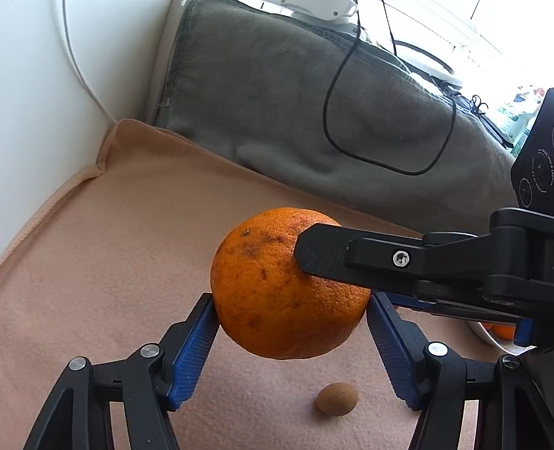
Tell me: the point at (220, 136) or the point at (304, 260), which is nearer the camera?
Answer: The point at (304, 260)
What depth would a depth sensor at the camera report for the point at (231, 350)?
Answer: 165 millimeters
how far between the point at (117, 323) and the point at (220, 136)
Answer: 239 millimeters
Is the point at (366, 78) or is the point at (131, 332) the farther one from the camera?
Answer: The point at (366, 78)
At what distance from the camera does the point at (153, 221) appear?
Answer: 223 millimeters
i need the depth for the point at (117, 323)
Answer: 146 millimeters
